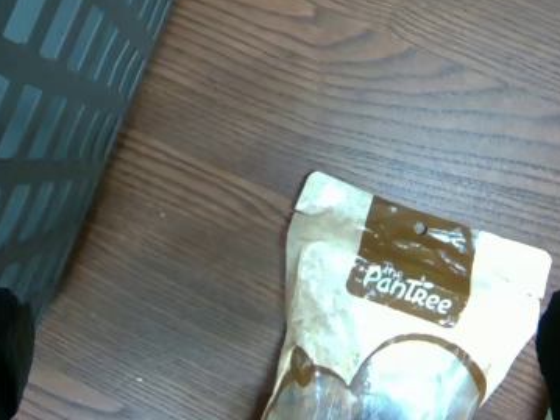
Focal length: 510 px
With respect to the gripper, is the pouch @ (x=414, y=311) located on the left or on the right?
Answer:
right
would 4 in of forward travel leave the gripper short of the pouch @ (x=414, y=311)
Answer:
yes
